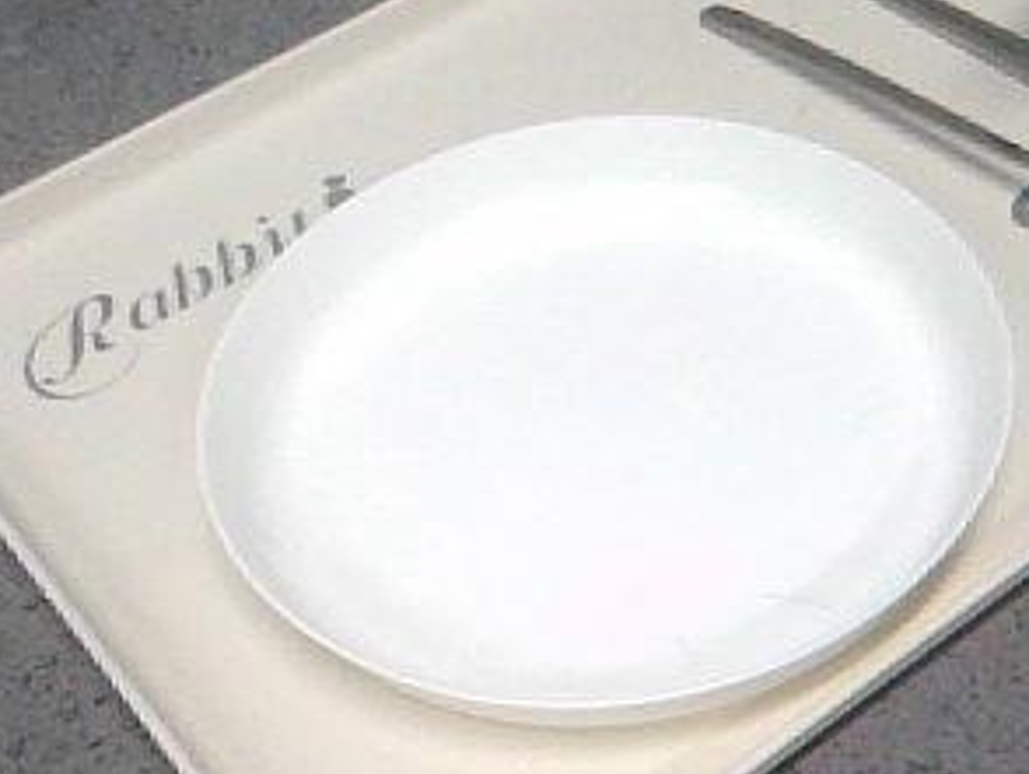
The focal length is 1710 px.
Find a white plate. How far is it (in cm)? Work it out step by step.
Location: (610, 411)
Endpoints: (204, 420), (1009, 420)
Span in the image = 1009 - 204 = 805 px
Actual span ≈ 18.0 cm
Depth = focal length * actual span / span in the image = 1710 * 18.0 / 805 = 38.2 cm
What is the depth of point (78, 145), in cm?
48.8
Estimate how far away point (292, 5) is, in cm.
52.1
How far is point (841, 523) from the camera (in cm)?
37.4
